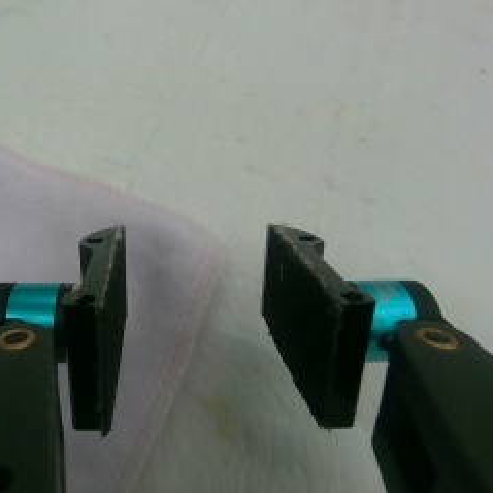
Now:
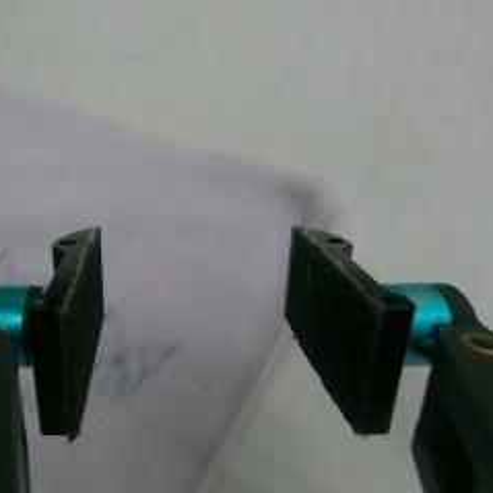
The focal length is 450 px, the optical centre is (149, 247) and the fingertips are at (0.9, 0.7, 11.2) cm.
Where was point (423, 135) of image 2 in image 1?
[386, 117]
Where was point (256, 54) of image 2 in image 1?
[174, 8]
